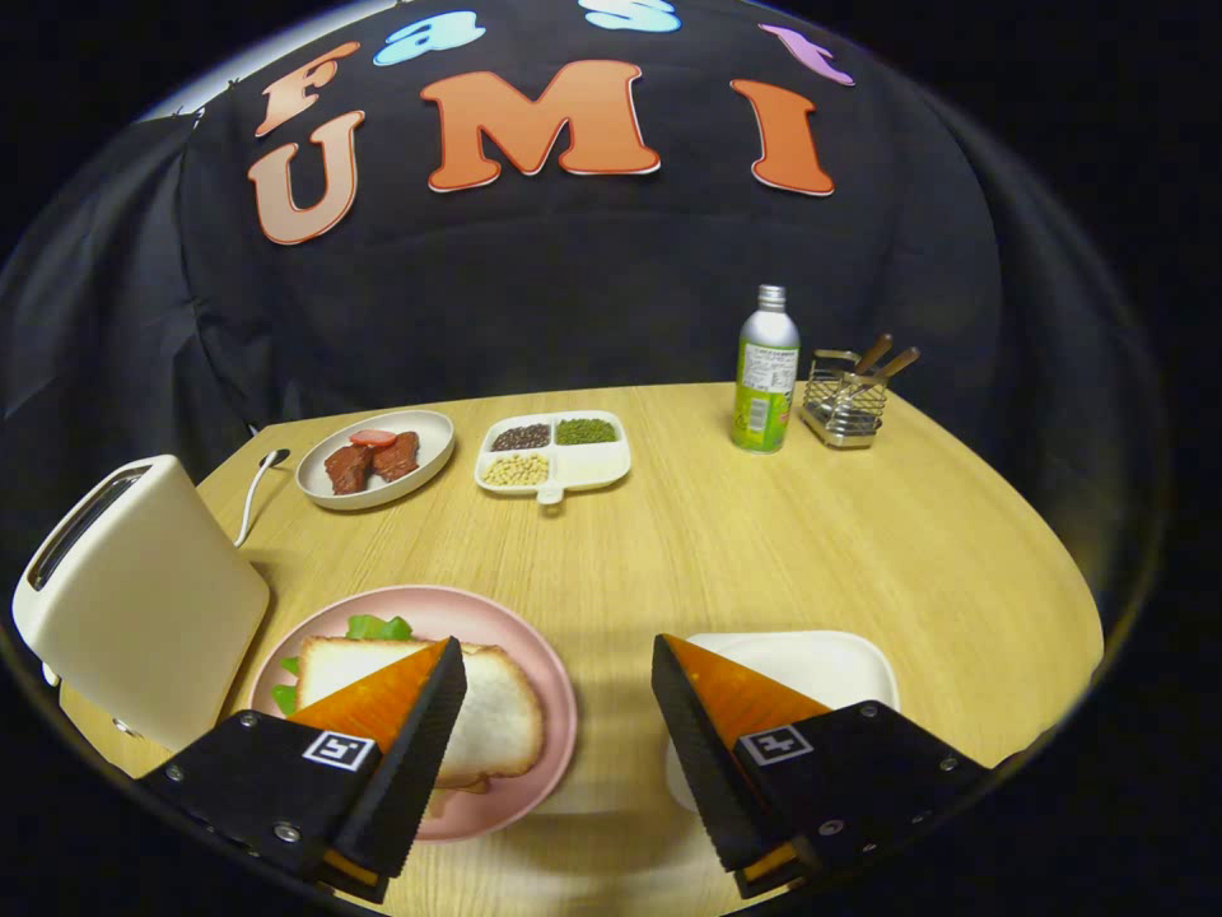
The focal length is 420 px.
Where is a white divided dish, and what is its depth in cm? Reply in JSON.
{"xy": [554, 452], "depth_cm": 45.7}
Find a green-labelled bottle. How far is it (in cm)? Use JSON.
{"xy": [766, 369], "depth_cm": 37.1}
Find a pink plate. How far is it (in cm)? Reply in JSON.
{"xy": [549, 675], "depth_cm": 21.2}
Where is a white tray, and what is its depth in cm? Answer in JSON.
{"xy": [828, 662], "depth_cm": 19.0}
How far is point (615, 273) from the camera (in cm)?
59.2
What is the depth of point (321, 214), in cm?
53.9
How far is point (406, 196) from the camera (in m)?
0.52
